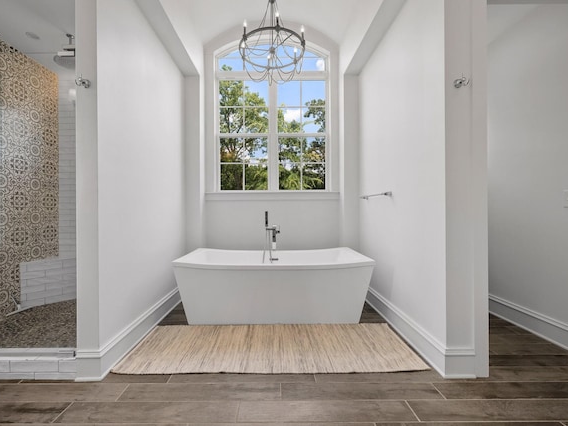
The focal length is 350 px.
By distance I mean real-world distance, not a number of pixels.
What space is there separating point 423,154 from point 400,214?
0.60 meters

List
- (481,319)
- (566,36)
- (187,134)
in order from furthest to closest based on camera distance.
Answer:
(187,134)
(566,36)
(481,319)

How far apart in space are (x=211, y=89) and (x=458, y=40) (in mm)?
2869

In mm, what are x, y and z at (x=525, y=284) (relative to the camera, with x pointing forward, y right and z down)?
(2849, 1922, 572)

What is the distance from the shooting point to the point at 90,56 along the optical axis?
1928 millimetres

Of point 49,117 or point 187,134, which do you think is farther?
point 187,134

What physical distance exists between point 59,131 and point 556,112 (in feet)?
11.9

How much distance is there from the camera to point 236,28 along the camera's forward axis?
4.10m

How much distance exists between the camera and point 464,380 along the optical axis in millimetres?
1968

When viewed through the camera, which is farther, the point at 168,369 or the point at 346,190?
the point at 346,190

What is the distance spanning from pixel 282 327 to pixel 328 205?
1802 mm

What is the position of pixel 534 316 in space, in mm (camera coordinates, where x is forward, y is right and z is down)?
(2721, 1903, 789)

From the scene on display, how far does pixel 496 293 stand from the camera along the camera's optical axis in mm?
3212

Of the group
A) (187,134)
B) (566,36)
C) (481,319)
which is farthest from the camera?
(187,134)

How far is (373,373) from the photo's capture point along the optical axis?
2.04 metres

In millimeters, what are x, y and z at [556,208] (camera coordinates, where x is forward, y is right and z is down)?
(2566, 1948, -36)

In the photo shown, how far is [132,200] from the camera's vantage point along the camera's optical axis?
245 centimetres

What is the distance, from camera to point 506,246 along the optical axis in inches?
121

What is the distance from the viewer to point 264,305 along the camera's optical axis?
2.84m

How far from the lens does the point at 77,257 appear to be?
1926 mm

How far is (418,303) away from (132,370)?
188 centimetres

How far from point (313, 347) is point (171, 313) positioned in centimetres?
149

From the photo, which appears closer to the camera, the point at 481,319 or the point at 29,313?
the point at 481,319
